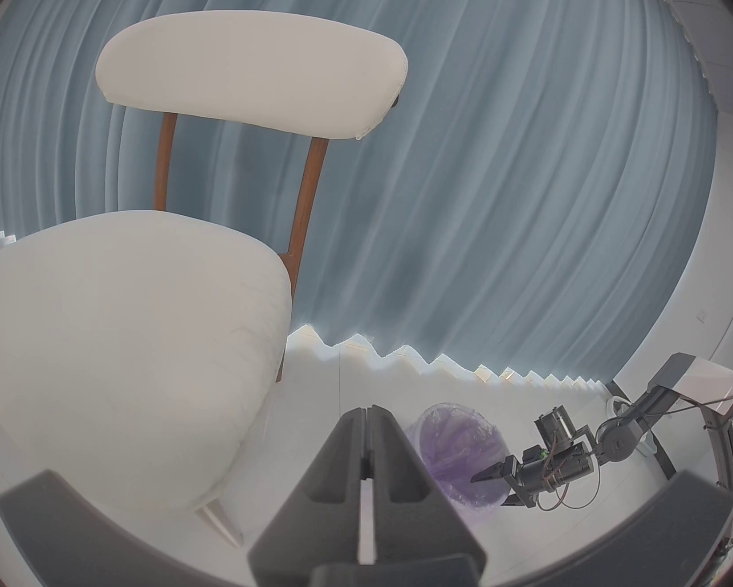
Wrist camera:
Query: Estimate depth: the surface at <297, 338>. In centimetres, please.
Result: 79.4
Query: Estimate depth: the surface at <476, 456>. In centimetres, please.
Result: 40.5
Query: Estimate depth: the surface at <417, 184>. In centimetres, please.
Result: 59.4
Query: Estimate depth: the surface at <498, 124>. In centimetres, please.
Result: 46.4
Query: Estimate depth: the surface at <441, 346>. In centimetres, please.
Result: 85.8
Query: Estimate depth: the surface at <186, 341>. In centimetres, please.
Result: 14.0
